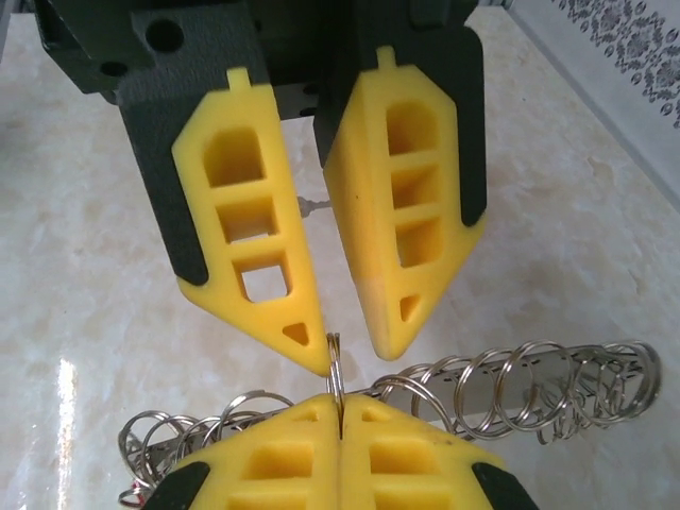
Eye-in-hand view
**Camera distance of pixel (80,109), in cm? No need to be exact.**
It's about 44cm away.

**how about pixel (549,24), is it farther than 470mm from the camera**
Yes.

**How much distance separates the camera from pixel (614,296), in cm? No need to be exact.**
39cm.

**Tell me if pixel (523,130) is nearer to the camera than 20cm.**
No.

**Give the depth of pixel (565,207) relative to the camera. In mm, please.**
It's about 450mm away.

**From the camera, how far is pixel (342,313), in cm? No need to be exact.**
Maybe 35cm.

